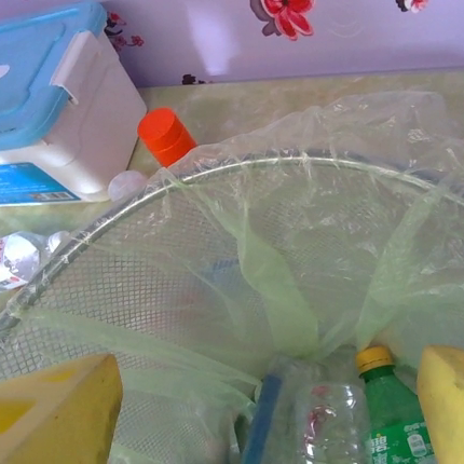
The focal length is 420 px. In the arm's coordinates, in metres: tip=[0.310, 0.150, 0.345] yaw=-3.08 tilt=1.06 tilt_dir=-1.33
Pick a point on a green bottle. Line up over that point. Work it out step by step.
Green bottle: pixel (394, 426)
Where the gripper would land: (381, 454)
Offset right in the image ≈ 0.012 m
Offset up in the image ≈ 0.017 m
Image right, in the arm's axes = (cos(yaw), sin(yaw)) = (cos(-3.08), sin(-3.08)) = (-0.998, -0.062)
Image up, in the arm's axes = (-sin(yaw), cos(yaw)) = (0.062, -0.998)
Move = offset right · image right + offset up · image up = 0.012 · (-0.998, -0.062) + 0.017 · (0.062, -0.998) = (-0.011, -0.018) m
Target = tip + move = (0.310, 0.150) + (-0.011, -0.018) = (0.299, 0.132) m
Length of the move = √((-0.011)² + (-0.018)²) = 0.021 m
Lined up before moving (within 0.02 m)? 0.021 ≥ 0.02, so no
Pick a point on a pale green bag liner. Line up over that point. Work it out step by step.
Pale green bag liner: pixel (323, 215)
Where the gripper would land: (381, 454)
Offset right in the image ≈ 0.004 m
Offset up in the image ≈ 0.088 m
Image right, in the arm's axes = (cos(yaw), sin(yaw)) = (cos(-3.08), sin(-3.08)) = (-0.998, -0.062)
Image up, in the arm's axes = (-sin(yaw), cos(yaw)) = (0.062, -0.998)
Move = offset right · image right + offset up · image up = 0.004 · (-0.998, -0.062) + 0.088 · (0.062, -0.998) = (0.001, -0.088) m
Target = tip + move = (0.310, 0.150) + (0.001, -0.088) = (0.311, 0.062) m
Length of the move = √(0.001² + (-0.088)²) = 0.088 m
Lined up before moving (within 0.02 m)? 0.088 ≥ 0.02, so no
